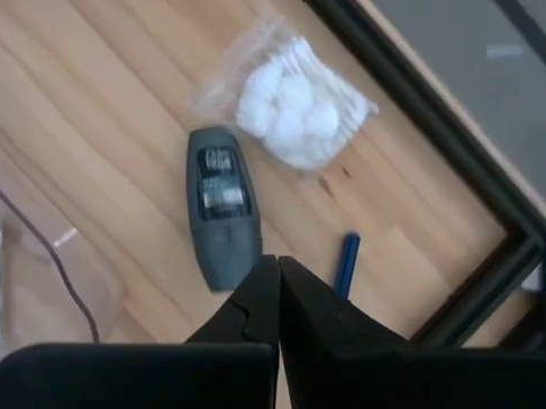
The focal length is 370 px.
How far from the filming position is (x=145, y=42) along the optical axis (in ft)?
0.84

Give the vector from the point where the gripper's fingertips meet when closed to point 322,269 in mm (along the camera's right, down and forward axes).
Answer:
(33, 29, 167)

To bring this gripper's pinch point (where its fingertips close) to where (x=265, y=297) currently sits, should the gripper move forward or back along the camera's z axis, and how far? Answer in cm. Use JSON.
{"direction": "back", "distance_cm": 3.3}

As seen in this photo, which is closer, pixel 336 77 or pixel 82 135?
pixel 82 135

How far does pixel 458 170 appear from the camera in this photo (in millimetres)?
297

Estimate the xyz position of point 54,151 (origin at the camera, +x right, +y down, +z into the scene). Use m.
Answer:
(-0.151, -0.036, 0.244)

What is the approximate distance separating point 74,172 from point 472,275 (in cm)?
30.7

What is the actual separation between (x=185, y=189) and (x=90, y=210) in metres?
0.07

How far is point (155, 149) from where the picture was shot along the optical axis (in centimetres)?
25.6

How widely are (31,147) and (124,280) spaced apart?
0.366 feet

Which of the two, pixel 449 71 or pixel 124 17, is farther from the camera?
pixel 449 71

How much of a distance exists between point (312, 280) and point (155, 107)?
0.21m

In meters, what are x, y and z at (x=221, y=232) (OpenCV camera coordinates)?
(-0.032, 0.017, 0.227)

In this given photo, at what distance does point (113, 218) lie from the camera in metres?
0.25

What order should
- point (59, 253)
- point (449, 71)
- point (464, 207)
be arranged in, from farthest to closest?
point (449, 71), point (464, 207), point (59, 253)

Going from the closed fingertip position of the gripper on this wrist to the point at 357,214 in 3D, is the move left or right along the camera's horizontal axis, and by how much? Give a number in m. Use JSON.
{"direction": "right", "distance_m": 0.060}

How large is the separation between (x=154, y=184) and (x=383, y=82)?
0.618ft

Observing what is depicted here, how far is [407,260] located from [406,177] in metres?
0.06

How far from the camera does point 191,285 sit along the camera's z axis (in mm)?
258

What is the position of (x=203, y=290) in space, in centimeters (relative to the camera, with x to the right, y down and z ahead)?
(-5.0, 6.1, 25.9)

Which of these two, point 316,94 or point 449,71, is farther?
point 449,71

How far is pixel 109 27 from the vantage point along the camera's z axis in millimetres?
253

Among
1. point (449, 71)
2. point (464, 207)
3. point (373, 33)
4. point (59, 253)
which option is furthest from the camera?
point (449, 71)

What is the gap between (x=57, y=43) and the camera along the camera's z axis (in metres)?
0.25

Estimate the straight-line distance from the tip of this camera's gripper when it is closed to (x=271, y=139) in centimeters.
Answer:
15.8

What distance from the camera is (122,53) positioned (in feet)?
0.83

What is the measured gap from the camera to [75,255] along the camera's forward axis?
0.802 ft
